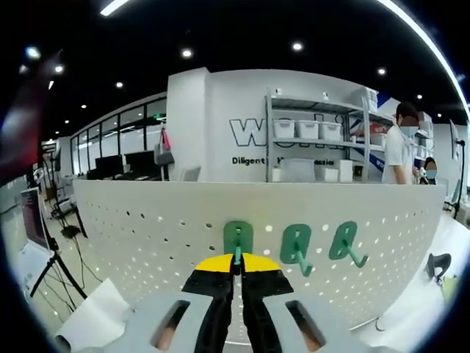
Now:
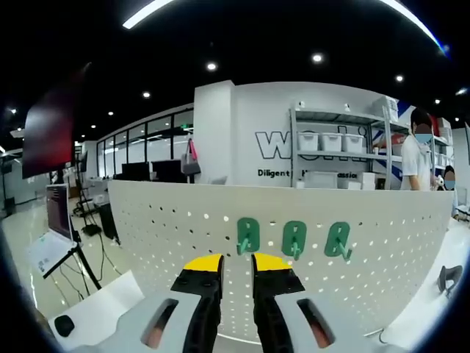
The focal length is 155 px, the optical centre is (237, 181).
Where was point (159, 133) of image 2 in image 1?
[132, 124]
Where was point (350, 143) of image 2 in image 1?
[327, 130]
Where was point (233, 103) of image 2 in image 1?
[208, 91]
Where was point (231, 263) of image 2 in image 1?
hidden
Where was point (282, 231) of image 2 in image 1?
[281, 236]
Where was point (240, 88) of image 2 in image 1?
[215, 75]
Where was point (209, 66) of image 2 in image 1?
[184, 53]
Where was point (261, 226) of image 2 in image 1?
[254, 232]
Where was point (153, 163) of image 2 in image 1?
[127, 156]
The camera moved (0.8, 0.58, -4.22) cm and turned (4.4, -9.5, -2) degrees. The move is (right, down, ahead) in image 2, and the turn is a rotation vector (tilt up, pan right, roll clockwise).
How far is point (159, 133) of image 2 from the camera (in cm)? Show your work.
Match in image 1: (132, 124)
Lens distortion: too large to triangulate
Depth by eye ~ 363.8 cm
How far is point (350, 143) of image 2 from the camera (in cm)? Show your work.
Match in image 1: (327, 130)
Lens distortion: too large to triangulate
Depth by eye ~ 157.7 cm
